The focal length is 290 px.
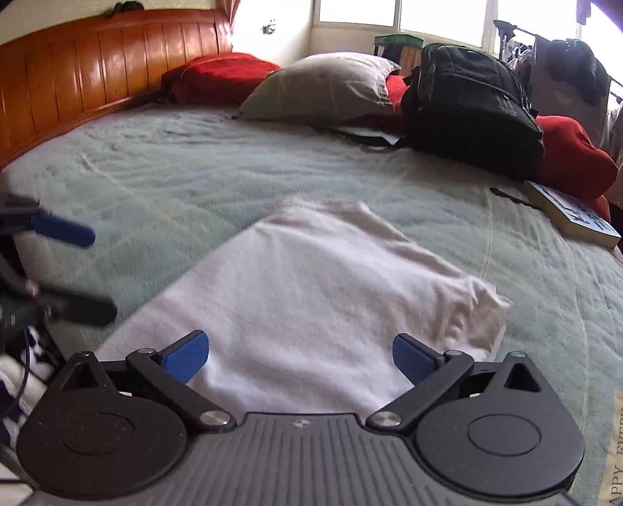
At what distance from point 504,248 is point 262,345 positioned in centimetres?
30.7

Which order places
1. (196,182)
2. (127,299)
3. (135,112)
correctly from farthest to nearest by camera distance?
1. (135,112)
2. (196,182)
3. (127,299)

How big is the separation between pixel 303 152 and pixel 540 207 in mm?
502

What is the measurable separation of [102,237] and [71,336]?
5.36 inches

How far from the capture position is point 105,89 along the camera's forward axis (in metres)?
0.911

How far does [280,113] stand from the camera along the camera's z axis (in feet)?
2.308

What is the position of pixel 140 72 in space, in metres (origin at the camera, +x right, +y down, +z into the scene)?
(-0.788, -0.954, 1.019)

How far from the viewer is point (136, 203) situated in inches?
12.97

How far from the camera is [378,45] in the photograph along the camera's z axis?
61.56 inches

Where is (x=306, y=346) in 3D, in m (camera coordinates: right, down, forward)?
(0.003, 0.050, 0.179)

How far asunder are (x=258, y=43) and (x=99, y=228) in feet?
7.190

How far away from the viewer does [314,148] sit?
0.526 metres

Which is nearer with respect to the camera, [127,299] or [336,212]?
[127,299]

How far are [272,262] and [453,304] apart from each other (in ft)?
0.467

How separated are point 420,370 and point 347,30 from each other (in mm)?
2823

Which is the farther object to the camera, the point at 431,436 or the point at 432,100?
the point at 432,100

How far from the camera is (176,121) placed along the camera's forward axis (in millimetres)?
732

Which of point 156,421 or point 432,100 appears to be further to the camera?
point 432,100

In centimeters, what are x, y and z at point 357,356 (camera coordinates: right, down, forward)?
(3.5, 5.6, 17.4)

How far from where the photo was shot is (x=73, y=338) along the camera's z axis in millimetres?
176

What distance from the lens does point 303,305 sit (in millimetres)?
201

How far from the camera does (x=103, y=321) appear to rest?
0.116 m

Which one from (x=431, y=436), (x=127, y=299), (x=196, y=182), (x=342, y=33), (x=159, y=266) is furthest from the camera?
(x=342, y=33)
